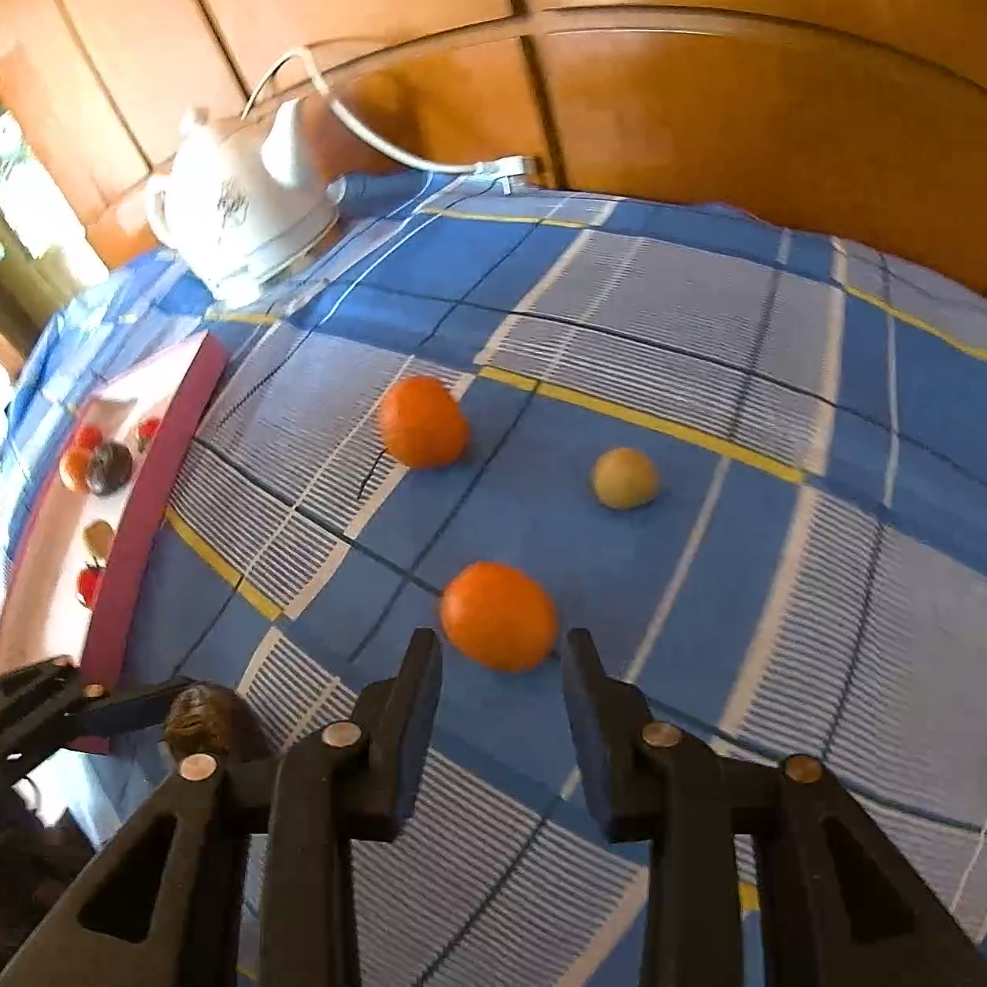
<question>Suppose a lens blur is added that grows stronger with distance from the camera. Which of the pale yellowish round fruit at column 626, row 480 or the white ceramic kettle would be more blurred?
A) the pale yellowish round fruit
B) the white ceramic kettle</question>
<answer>B</answer>
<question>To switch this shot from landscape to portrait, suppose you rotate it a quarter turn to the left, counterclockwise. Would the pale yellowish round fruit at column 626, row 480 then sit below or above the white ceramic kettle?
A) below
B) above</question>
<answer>B</answer>
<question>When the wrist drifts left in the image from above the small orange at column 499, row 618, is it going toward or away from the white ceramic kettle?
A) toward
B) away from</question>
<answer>A</answer>
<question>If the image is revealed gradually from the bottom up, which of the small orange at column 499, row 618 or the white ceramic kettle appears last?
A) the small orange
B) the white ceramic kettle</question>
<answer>B</answer>
